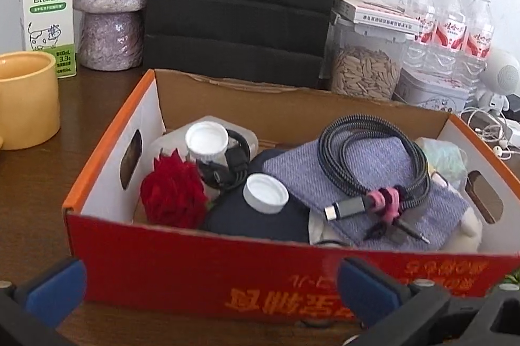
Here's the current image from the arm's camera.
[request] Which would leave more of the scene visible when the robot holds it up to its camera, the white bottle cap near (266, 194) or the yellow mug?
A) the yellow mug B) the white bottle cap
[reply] B) the white bottle cap
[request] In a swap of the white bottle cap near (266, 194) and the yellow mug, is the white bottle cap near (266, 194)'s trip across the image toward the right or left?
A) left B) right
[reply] A) left
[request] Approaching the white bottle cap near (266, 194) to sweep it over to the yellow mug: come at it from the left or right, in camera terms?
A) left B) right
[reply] B) right
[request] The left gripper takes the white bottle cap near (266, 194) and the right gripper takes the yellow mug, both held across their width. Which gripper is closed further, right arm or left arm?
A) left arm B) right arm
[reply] A) left arm
